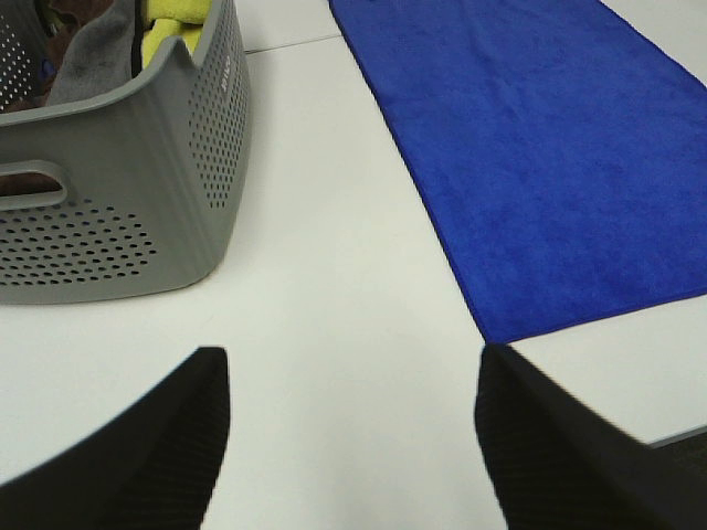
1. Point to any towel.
x=541, y=155
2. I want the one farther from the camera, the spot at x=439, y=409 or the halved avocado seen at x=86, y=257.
No halved avocado in this image
